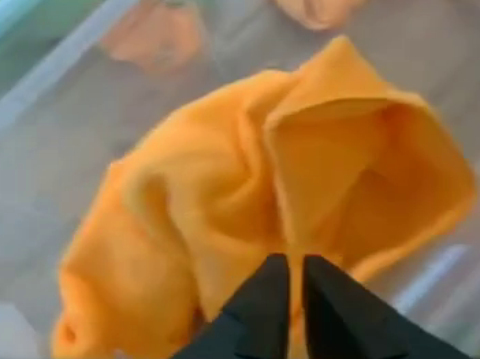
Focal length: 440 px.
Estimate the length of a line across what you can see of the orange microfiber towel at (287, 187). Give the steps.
True span ≈ 19.5 cm
Edge pixels: (63, 299), (434, 114)
Span in the image = √((434 - 63)² + (299 - 114)²) = 415 px
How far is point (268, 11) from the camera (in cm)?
30.7
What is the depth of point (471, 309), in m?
0.265
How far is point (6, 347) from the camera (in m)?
0.279
